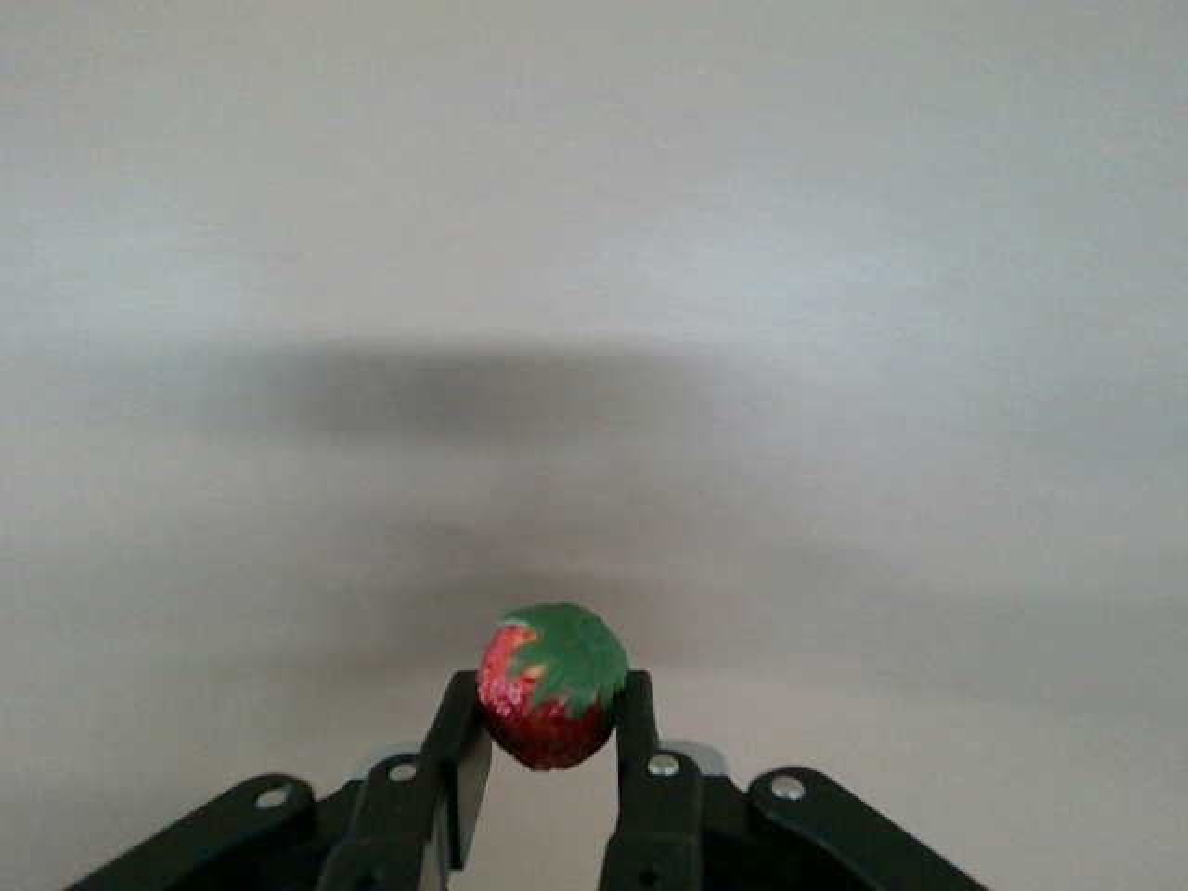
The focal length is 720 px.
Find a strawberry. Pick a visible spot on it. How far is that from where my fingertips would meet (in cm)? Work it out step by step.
Where the fingertips would meet: pixel (551, 710), depth ≈ 16.4 cm
Strawberry: pixel (554, 663), depth ≈ 13.5 cm
Forward = object depth − fingertip depth = 13.5 − 16.4 = -2.9 cm
Right of the fingertips ≈ 0.2 cm
Down from the fingertips ≈ -1.9 cm
Straight-line distance = √(forward² + right² + down²) = √((-2.9)² + 0.2² + (-1.9)²) = 3.5 cm
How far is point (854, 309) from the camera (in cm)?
22.3
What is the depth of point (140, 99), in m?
0.227
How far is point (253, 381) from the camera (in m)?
0.239
